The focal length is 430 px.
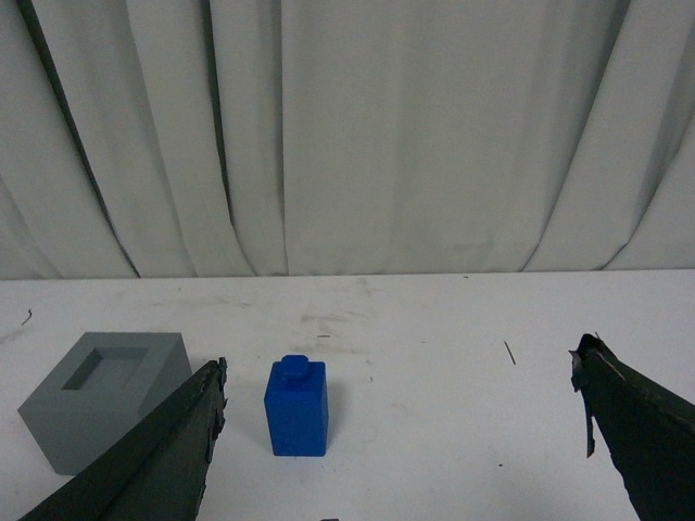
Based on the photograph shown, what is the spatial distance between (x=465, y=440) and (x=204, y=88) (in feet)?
1.41

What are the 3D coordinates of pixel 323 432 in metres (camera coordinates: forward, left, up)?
(0.357, 0.021, -0.138)

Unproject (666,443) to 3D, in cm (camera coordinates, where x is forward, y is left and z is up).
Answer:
(7.4, -5.5, -3.1)

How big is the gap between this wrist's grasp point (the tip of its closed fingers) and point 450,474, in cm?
30.4

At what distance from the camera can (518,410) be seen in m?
0.41

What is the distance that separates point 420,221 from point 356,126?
0.15 meters

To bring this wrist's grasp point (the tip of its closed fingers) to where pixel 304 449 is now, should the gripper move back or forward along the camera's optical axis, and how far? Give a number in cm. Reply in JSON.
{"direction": "forward", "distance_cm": 26.5}

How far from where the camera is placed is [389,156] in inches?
19.73

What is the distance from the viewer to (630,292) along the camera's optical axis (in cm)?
57.6

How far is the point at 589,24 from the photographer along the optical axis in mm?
429

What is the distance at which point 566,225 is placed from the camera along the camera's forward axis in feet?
1.85

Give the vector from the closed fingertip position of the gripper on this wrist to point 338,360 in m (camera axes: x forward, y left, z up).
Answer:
(0.373, 0.018, -0.082)

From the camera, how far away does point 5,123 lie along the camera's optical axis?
46.4cm

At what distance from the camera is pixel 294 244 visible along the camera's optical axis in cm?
57.8

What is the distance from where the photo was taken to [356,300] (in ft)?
1.86

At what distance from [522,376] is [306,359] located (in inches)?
9.55

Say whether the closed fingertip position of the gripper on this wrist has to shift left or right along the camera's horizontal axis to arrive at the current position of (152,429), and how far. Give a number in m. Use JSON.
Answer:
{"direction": "left", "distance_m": 0.043}

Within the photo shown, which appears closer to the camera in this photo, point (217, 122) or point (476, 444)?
point (476, 444)

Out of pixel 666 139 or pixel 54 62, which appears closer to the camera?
pixel 54 62

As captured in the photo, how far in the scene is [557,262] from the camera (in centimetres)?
60.9

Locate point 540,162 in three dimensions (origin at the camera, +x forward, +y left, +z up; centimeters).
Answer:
(51.2, -22.9, 12.3)

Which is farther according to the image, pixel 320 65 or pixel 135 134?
pixel 135 134

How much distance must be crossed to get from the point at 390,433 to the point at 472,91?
1.177 ft

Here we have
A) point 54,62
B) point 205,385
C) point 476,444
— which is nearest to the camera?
point 205,385

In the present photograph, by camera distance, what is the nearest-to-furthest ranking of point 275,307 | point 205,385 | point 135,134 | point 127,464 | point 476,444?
point 127,464 < point 205,385 < point 476,444 < point 135,134 < point 275,307

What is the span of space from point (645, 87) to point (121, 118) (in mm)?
562

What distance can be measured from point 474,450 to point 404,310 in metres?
0.20
